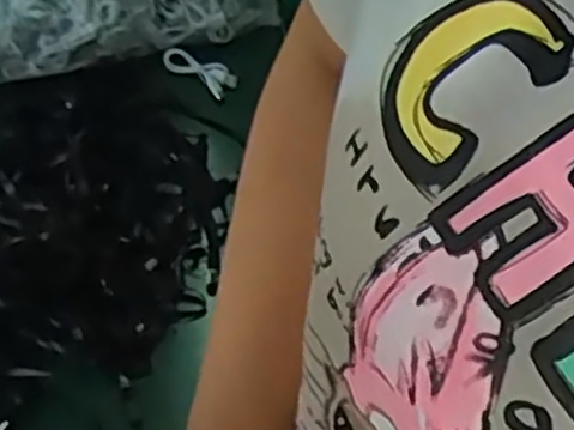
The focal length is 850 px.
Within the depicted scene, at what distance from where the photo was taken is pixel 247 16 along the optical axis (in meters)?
0.805

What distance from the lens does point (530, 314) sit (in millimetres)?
194

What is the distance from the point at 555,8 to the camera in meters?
0.185

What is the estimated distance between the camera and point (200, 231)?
69.6cm

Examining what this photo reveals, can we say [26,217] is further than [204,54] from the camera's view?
No

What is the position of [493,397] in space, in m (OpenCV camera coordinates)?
(0.047, 0.042, 0.198)

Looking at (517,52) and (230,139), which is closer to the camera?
(517,52)

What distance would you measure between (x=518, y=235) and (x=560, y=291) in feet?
0.051

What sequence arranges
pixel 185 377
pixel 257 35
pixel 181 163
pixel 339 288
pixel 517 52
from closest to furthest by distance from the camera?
pixel 517 52 < pixel 339 288 < pixel 185 377 < pixel 181 163 < pixel 257 35

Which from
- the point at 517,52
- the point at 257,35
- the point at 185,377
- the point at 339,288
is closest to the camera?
the point at 517,52

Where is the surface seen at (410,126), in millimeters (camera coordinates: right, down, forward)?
(30, -22, 209)

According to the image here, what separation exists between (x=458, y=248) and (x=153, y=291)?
0.479m

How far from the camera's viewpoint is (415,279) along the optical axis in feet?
0.684

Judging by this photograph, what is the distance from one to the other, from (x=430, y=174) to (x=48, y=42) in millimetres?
616

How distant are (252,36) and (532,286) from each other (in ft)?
2.119

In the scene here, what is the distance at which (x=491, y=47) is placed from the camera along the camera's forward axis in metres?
0.194

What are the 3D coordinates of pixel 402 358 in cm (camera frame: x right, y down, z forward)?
(2.9, 3.6, 21.5)

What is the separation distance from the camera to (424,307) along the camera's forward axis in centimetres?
20.7

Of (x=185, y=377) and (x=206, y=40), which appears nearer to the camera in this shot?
(x=185, y=377)

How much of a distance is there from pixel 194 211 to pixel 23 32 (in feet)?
0.758

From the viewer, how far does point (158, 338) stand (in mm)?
643

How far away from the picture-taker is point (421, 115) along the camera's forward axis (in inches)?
8.14

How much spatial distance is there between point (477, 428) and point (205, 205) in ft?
1.736
